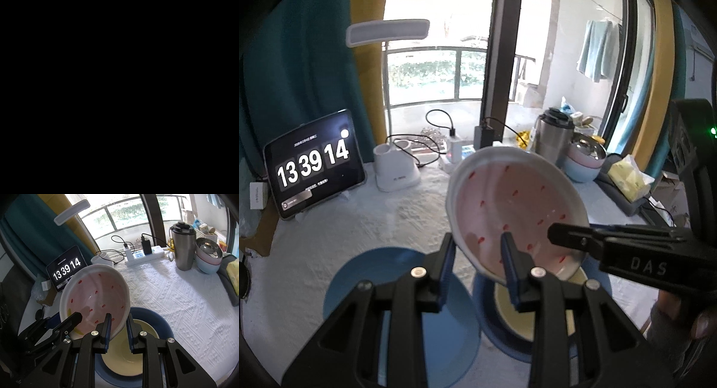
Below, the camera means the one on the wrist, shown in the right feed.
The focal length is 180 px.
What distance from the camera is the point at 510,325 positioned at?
14.1 cm

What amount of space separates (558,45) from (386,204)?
254.1cm

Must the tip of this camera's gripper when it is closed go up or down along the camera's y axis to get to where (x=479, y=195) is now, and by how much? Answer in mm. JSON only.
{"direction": "up", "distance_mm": 32}

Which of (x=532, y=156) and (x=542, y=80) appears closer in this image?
(x=532, y=156)

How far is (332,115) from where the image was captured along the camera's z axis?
284mm

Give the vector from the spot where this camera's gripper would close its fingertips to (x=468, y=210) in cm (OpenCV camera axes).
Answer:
(-0.7, -1.9, 2.9)

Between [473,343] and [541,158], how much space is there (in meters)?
0.210

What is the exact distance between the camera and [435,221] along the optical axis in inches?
12.72

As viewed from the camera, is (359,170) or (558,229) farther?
(359,170)

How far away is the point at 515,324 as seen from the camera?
0.465 ft

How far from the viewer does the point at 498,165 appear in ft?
0.549

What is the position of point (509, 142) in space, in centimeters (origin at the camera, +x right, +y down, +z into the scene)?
(12.2, -18.9, 65.6)

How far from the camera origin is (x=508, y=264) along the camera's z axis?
8.9cm

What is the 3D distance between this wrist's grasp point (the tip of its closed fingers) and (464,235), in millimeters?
22

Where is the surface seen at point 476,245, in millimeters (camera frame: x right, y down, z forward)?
(0, 45, 152)

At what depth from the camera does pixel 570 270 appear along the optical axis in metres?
0.116

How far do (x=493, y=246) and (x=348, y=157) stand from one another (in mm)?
365

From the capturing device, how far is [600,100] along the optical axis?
1.685 m

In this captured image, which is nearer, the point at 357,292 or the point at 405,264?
the point at 357,292

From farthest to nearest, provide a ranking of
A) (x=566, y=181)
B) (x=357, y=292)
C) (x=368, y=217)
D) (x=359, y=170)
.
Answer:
(x=359, y=170)
(x=368, y=217)
(x=566, y=181)
(x=357, y=292)

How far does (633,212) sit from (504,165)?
425 millimetres

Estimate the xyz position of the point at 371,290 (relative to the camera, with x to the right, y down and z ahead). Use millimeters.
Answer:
(-46, 43, 63)

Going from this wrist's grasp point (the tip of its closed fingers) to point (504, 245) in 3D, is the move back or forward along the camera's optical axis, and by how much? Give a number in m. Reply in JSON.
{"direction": "back", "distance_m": 0.024}

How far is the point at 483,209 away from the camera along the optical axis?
0.567ft

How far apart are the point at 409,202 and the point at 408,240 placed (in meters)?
0.090

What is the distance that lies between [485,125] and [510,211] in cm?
30.1

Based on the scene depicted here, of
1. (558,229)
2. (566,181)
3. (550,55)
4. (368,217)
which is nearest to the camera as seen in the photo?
(558,229)
